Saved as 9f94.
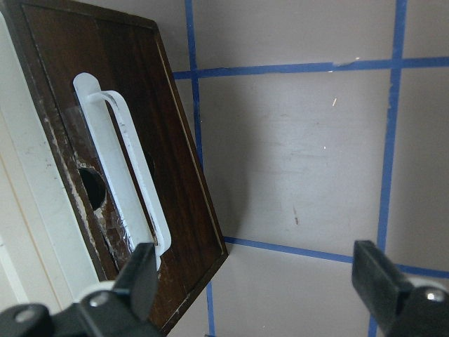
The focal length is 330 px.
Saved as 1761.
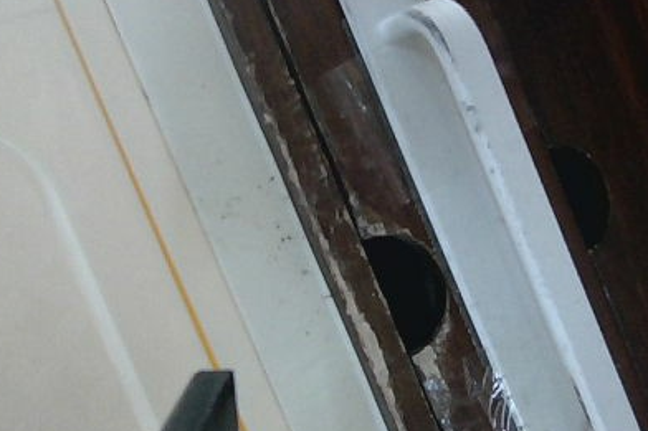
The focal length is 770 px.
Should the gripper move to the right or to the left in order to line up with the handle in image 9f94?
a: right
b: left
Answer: b: left
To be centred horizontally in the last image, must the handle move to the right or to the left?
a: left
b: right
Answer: a: left
